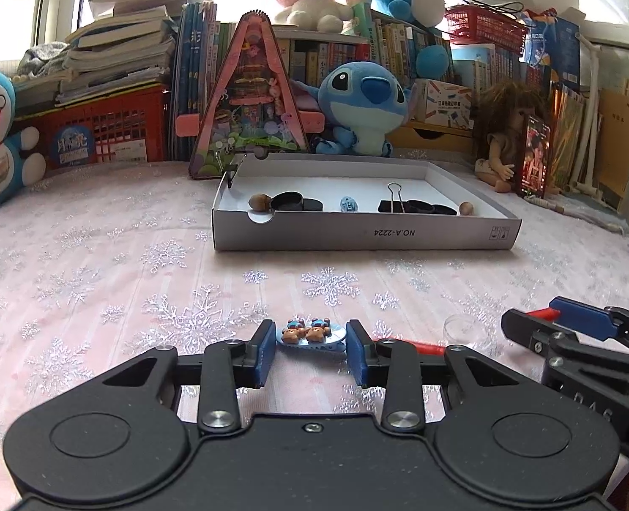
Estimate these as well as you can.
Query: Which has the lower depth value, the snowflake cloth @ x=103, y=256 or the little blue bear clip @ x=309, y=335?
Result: The little blue bear clip.
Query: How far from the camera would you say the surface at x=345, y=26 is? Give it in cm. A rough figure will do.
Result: 54 cm.
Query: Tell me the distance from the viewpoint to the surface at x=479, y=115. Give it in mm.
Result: 543 mm.
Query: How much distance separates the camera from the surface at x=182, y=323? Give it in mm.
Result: 175 mm.
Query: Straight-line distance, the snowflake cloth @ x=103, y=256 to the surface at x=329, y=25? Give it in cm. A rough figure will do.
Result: 55 cm.
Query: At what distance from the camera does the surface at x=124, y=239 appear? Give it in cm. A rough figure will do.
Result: 25 cm.
